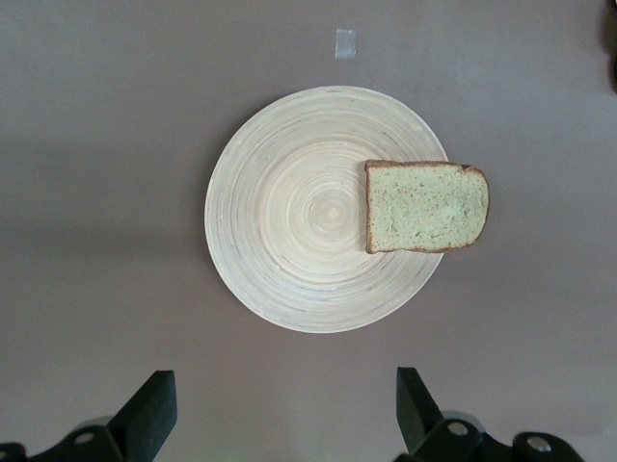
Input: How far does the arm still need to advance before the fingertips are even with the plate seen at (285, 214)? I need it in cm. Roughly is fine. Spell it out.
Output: Thirty centimetres.
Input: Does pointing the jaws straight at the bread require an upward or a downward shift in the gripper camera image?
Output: Up.
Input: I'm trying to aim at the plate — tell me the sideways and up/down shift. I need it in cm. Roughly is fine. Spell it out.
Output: Left: two centimetres, up: six centimetres.
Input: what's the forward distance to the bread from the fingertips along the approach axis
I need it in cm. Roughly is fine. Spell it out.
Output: Twenty-nine centimetres.
